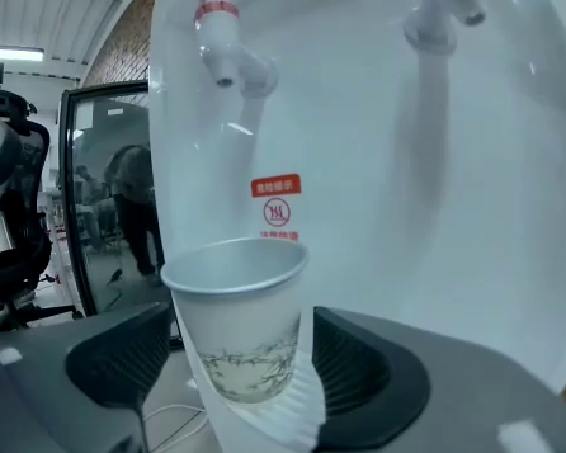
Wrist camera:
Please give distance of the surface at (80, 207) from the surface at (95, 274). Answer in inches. 9.4 inches
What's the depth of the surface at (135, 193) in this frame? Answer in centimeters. 50.4 centimeters
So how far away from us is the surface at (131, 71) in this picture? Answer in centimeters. 73.7 centimeters
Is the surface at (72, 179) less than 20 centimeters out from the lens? no
